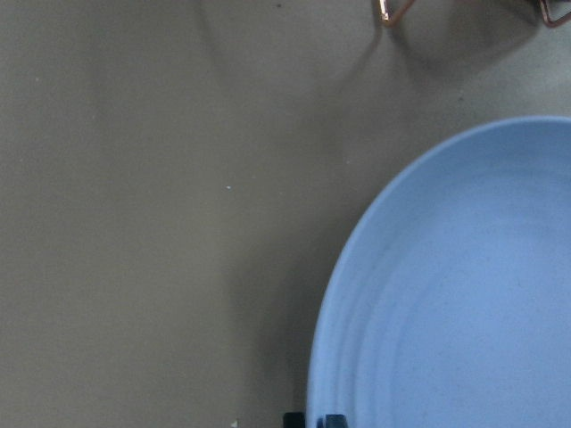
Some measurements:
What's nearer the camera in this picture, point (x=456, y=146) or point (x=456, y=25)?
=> point (x=456, y=146)
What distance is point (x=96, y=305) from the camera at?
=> about 6.0 in
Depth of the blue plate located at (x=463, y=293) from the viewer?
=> about 7.1 in
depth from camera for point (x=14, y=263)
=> about 5.9 in
